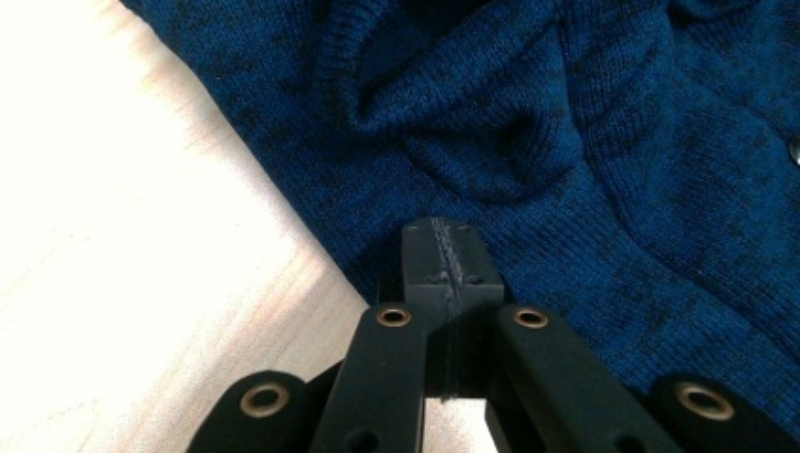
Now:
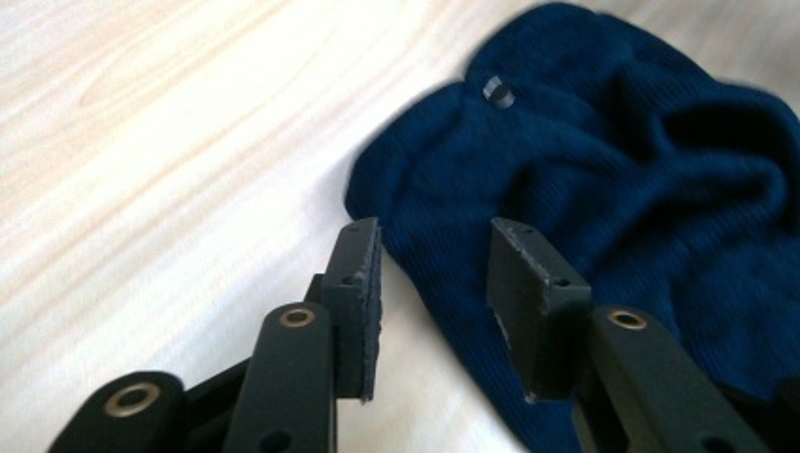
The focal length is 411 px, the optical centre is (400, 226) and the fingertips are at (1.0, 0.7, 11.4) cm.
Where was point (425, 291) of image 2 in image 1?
[220, 91]
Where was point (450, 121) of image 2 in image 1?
out of view
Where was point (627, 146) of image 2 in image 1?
out of view
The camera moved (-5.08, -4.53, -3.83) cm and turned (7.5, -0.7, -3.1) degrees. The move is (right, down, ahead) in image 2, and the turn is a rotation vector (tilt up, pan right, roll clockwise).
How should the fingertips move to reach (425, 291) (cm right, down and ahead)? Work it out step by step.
Match in image 1: (220, 91)
Lens distortion: small
Corrected for the turn = (220, 91) rotated by (-7.5, 0.7, 3.1) degrees = (238, 140)
Disparity in x = 238 − 425 = -187 px
Pixels from centre = 238 − 400 = -162 px
Depth = (focal length × move right − pixels from centre × move ahead) ÷ disparity = (411 × (-5.08) − (-162) × (-3.83)) ÷ (-187) = (-2087.88 − 620.46) ÷ (-187) = -2708.34 ÷ (-187) = 14.5 cm
Right of the camera = (x − centre x) × depth ÷ focal length = (425 − 400) × 14.5 ÷ 411 = 0.9 cm
Down from the camera = (y − centre y) × depth ÷ focal length = (291 − 226) × 14.5 ÷ 411 = 2.3 cm
From the fingertips = (right, down, depth) − fingertips = (0.9, 2.3, 14.5) − (1.0, 0.7, 11.4) = (-0.1, 1.6, 3.1) cm
Between the fingers? no
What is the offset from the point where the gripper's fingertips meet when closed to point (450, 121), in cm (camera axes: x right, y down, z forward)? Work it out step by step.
Match in image 1: out of view, so can't triangulate
Depth by eye ≈ 16.6 cm
Right of the camera = (x − centre x) × depth ÷ focal length = (450 − 400) × 16.6 ÷ 411 = 2.0 cm
Down from the camera = (y − centre y) × depth ÷ focal length = (121 − 226) × 16.6 ÷ 411 = -4.2 cm
From the fingertips = (right, down, depth) − fingertips = (2.0, -4.2, 16.6) − (1.0, 0.7, 11.4) = (1.0, -4.9, 5.2) cm
Between the fingers? no
